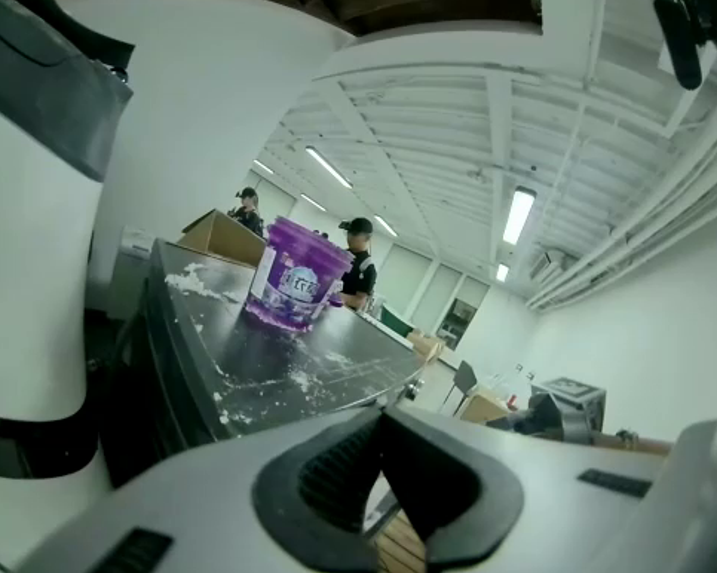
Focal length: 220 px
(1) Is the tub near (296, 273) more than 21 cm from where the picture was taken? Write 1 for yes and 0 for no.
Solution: 1
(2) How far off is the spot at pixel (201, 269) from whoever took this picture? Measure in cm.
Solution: 41.4 cm from the camera.
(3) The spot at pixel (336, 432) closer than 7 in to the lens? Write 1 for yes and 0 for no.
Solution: 1
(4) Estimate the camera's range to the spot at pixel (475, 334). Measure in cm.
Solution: It's roughly 395.2 cm from the lens.
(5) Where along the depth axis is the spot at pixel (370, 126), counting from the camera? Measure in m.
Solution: It's roughly 2.459 m from the lens.
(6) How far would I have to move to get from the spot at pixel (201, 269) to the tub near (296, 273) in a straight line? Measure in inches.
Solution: It's about 9.1 in.
